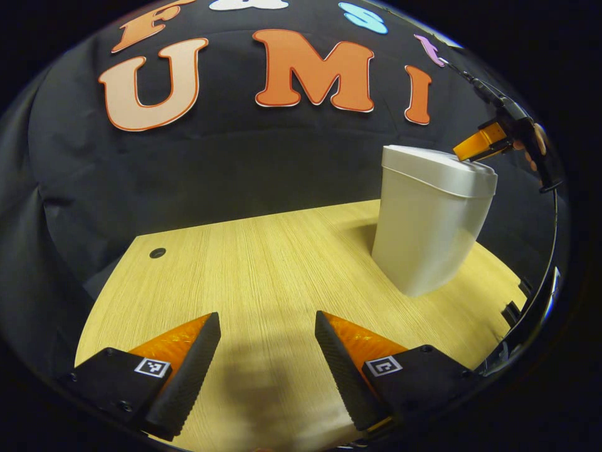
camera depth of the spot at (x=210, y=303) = 36 centimetres
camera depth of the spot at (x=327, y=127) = 52 centimetres
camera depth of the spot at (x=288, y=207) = 65 centimetres
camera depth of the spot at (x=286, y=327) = 32 centimetres
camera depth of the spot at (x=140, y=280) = 38 centimetres
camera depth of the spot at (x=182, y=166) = 43 centimetres
